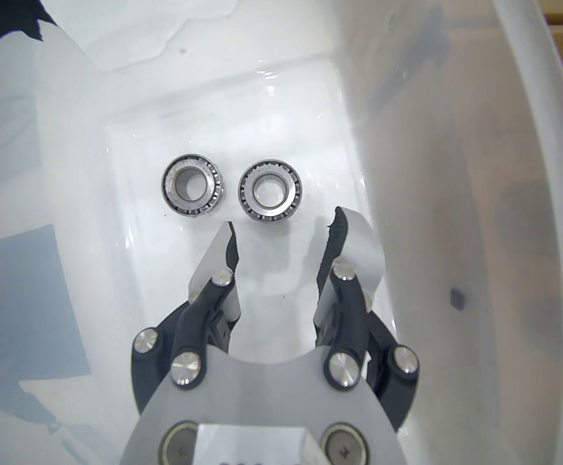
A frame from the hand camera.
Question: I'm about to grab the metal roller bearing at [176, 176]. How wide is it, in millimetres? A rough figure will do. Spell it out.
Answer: Thirty-seven millimetres.

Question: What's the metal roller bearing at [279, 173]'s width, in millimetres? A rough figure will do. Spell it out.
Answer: Thirty-eight millimetres.

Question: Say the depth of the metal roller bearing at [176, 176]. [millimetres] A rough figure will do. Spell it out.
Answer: One hundred twenty-seven millimetres.

